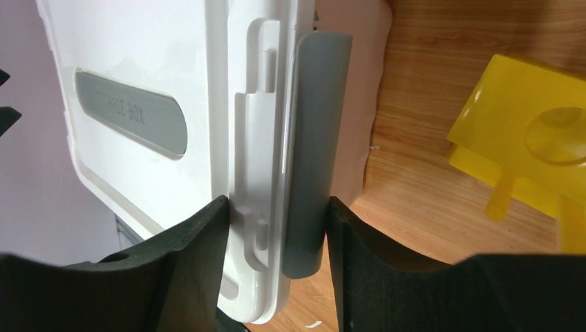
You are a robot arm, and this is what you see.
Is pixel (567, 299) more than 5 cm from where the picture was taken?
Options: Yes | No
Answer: No
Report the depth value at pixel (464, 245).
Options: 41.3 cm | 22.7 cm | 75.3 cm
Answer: 22.7 cm
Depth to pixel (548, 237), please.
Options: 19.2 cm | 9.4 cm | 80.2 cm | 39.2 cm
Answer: 19.2 cm
